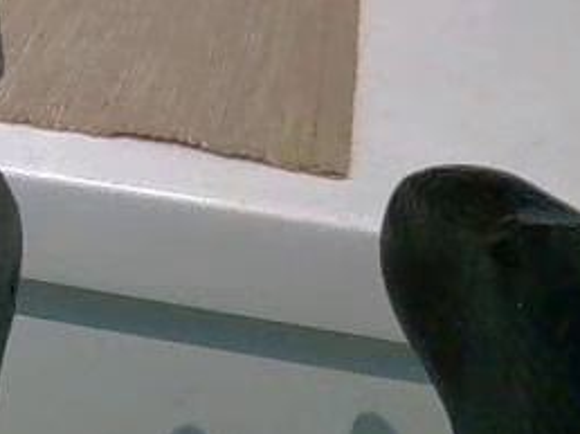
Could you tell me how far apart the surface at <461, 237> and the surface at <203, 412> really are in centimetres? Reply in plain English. 18.5 cm
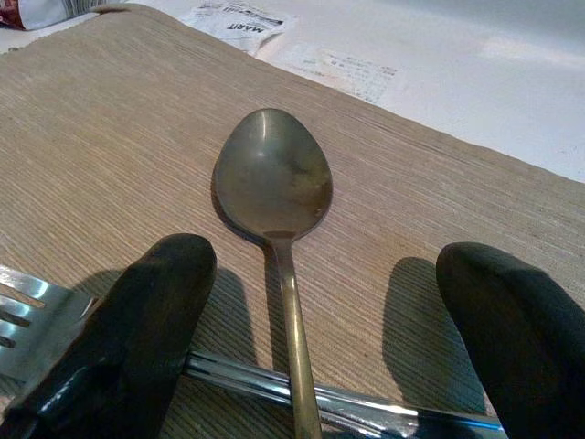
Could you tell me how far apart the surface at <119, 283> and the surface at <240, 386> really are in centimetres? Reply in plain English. 4.2 cm
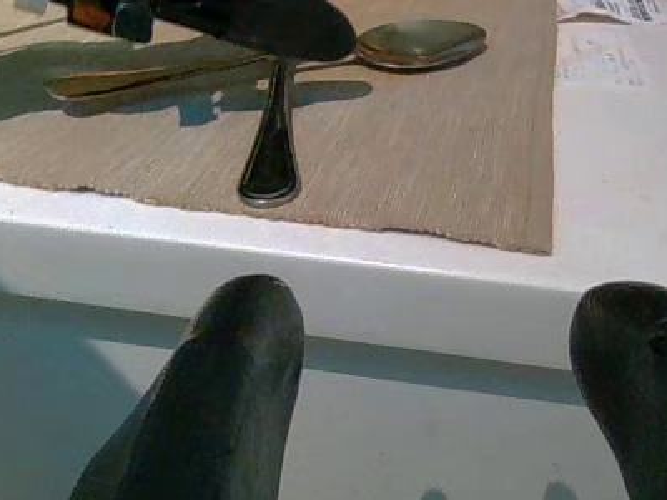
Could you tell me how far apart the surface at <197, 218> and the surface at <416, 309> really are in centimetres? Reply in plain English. 7.8 cm
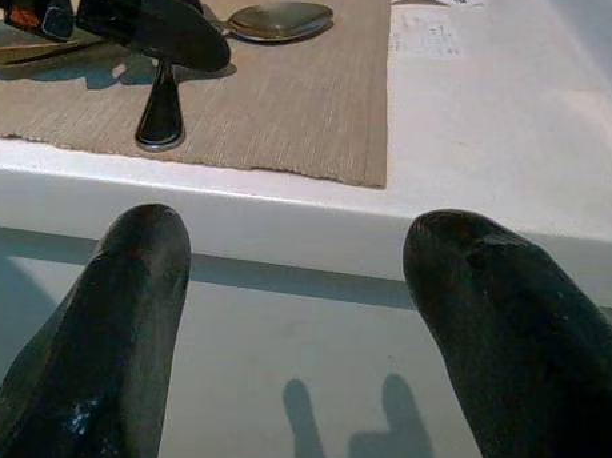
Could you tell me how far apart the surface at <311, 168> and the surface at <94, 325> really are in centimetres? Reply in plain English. 16.1 cm
